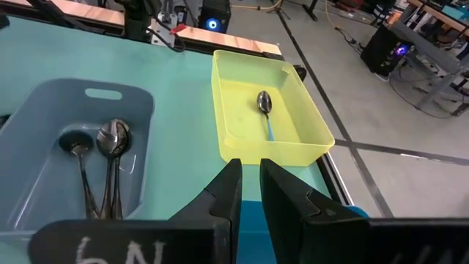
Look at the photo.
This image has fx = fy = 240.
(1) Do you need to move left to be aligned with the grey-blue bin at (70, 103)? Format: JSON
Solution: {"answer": true}
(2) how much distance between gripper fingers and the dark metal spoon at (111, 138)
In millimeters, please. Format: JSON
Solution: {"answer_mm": 283}
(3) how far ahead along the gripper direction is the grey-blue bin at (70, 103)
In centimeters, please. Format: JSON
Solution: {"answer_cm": 22.4}
